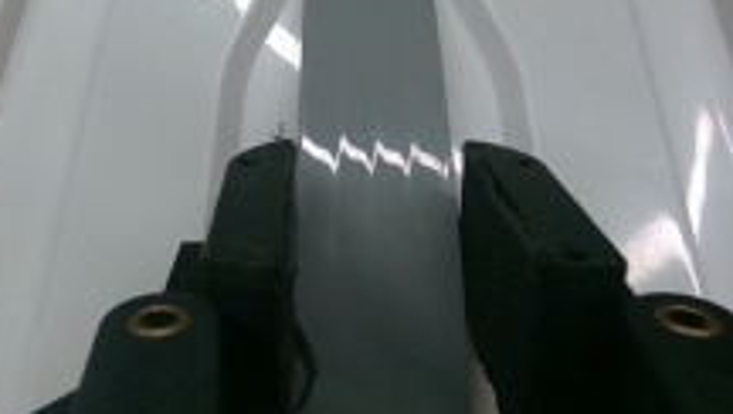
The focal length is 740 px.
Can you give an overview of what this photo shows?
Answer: Two dark gripper fingers, with brass-coloured rings near their bases, reach in from the bottom of the view. Between them is a long grey strip crossed by a bright zigzag. Behind it is a glossy white surface with curved lines and bright reflections.
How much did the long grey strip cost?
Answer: The photo can't show what the grey strip cost, so I can't tell.
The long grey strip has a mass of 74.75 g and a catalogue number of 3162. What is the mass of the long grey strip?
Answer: The long grey strip has a mass of 74.75 g.
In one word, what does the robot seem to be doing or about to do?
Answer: Grasping
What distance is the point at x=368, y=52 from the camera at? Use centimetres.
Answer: 12.1 cm
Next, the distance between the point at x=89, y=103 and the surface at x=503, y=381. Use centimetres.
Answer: 8.3 cm
